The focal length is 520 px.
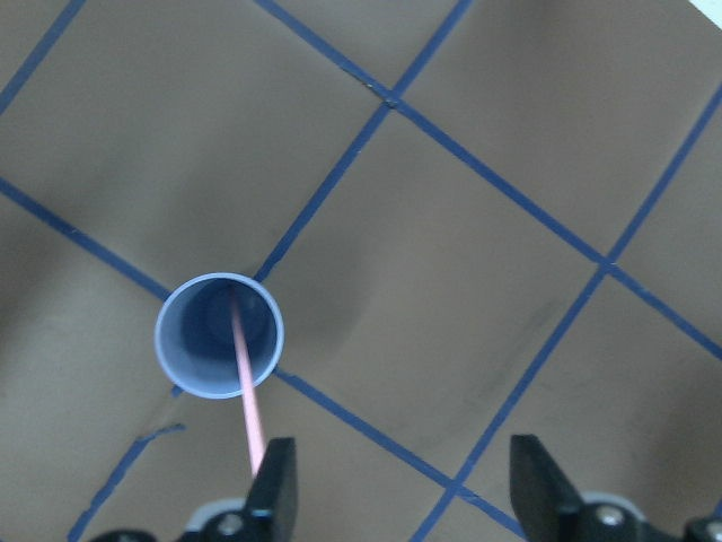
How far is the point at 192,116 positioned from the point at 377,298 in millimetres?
211

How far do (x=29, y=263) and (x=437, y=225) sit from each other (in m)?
0.330

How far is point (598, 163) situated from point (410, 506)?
1.129 feet

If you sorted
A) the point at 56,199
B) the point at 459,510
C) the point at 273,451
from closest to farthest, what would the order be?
the point at 273,451
the point at 56,199
the point at 459,510

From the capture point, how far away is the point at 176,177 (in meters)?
0.423

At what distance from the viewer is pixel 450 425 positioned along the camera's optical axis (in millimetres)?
458

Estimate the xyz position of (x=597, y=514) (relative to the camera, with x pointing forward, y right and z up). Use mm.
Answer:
(107, 48, -50)

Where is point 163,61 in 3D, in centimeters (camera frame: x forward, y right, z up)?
(41.8, -16.0, 16.7)

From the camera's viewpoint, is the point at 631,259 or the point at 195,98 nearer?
the point at 195,98

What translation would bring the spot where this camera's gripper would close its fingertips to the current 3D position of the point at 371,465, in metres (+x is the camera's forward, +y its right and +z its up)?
(0.291, -0.005, -0.110)

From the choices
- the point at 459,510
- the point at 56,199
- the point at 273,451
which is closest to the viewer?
the point at 273,451

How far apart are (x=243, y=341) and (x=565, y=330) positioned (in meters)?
0.283

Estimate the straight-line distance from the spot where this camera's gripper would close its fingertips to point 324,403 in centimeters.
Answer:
29.2

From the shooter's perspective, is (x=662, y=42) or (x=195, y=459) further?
(x=662, y=42)

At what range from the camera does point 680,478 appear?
48.7 cm

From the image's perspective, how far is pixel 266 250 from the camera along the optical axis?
43.4 centimetres

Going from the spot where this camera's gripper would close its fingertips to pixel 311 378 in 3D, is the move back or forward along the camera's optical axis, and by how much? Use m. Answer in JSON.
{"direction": "forward", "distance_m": 0.282}

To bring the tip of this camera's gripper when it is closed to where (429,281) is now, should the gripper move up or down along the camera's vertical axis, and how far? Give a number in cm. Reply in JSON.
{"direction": "up", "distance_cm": 4.9}

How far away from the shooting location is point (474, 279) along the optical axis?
0.455 m

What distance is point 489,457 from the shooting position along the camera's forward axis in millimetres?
464

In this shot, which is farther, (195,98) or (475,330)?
(475,330)

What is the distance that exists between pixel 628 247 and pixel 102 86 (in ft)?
1.528

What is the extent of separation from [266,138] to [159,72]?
0.098m

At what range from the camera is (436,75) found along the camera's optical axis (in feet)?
1.457

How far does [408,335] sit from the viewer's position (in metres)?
0.451

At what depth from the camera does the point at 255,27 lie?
0.424 meters

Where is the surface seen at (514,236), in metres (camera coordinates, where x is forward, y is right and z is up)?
(0.458, 0.132, 0.030)
